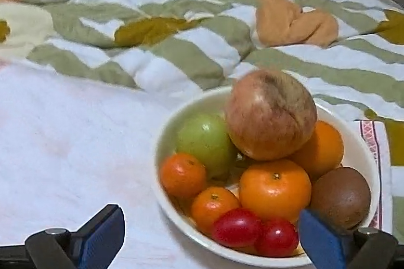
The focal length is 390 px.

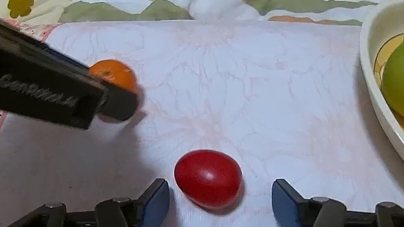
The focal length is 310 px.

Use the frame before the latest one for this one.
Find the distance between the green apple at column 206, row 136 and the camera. 319mm
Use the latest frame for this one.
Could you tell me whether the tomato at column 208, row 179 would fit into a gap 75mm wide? Yes
